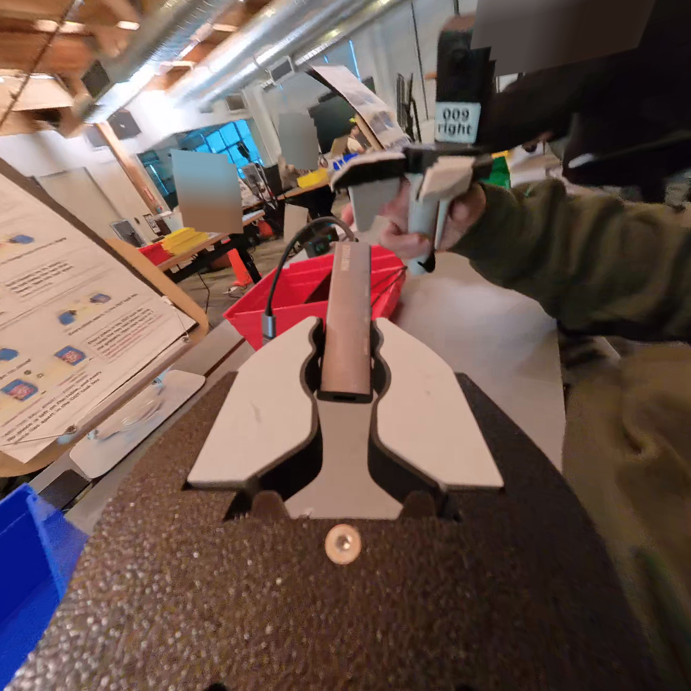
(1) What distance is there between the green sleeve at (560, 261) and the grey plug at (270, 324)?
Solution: My estimate is 31.0 centimetres.
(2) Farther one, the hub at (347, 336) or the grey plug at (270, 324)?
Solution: That would be the grey plug.
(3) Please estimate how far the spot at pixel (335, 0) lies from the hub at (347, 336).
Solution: They're about 704.9 centimetres apart.
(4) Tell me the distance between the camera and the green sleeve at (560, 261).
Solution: About 30.5 centimetres.
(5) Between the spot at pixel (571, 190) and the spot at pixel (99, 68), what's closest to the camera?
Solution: The spot at pixel (571, 190) is the nearer one.
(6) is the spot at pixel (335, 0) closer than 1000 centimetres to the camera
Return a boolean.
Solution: True
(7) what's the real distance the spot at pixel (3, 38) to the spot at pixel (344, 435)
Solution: ~663.7 centimetres
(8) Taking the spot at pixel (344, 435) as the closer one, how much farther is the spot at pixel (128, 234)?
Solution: It's 278.0 centimetres farther away.
